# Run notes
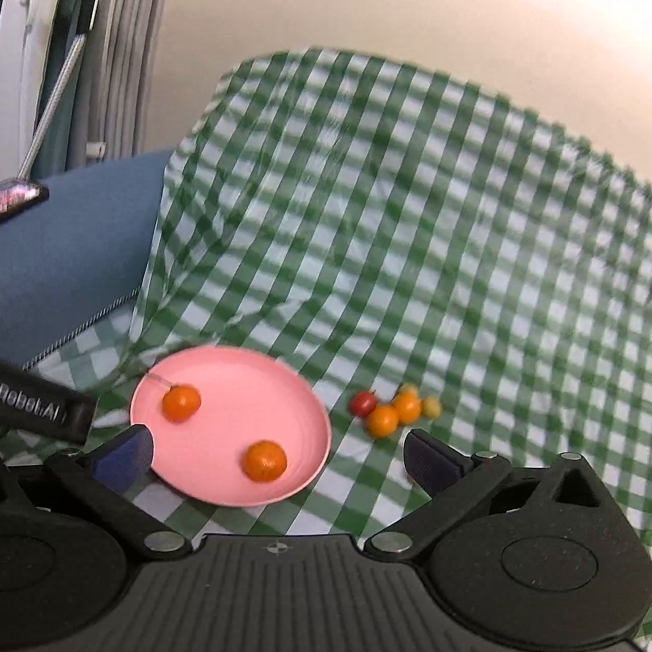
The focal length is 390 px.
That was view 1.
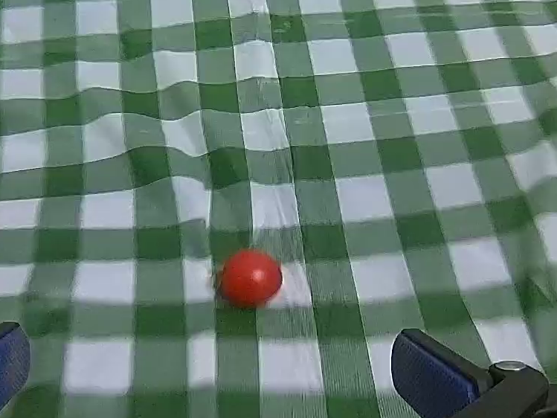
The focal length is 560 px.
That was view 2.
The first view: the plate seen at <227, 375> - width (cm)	19.7
